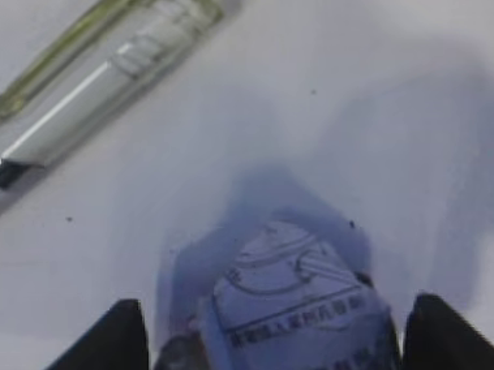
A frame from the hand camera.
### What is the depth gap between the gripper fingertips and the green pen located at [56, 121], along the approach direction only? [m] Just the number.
0.007

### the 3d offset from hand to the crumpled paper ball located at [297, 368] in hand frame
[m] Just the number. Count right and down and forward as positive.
(+0.004, +0.001, -0.014)

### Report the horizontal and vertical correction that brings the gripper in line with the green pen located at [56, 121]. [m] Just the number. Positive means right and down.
(-0.037, -0.037)

